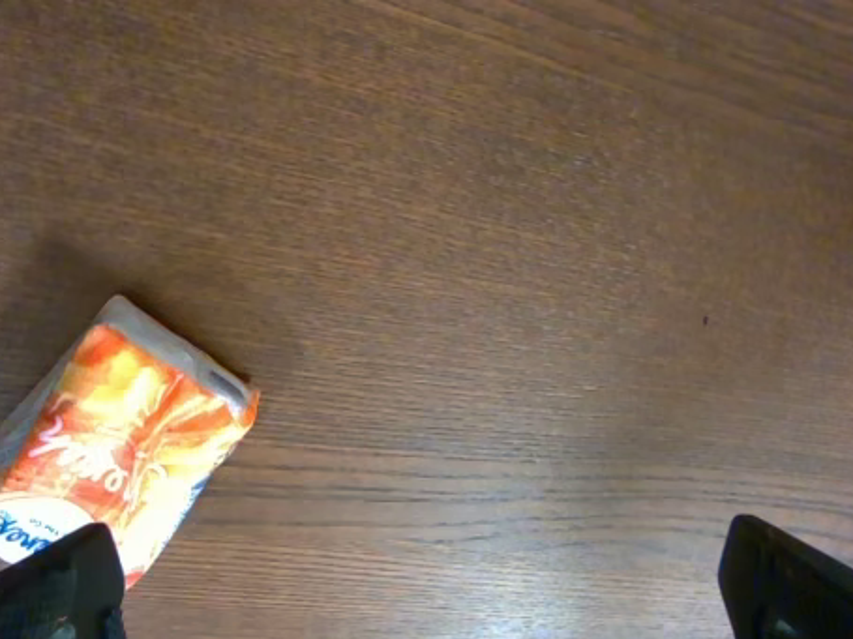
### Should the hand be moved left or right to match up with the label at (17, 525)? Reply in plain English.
Compared with the jaws, the label at (17, 525) is off to the left.

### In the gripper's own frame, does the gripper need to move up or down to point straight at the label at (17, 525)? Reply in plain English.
In the gripper's own frame, the vertical direction toward the label at (17, 525) is down.

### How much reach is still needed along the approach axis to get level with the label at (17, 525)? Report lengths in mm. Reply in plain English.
To be level with the label at (17, 525), the gripper must still advance 54 mm.

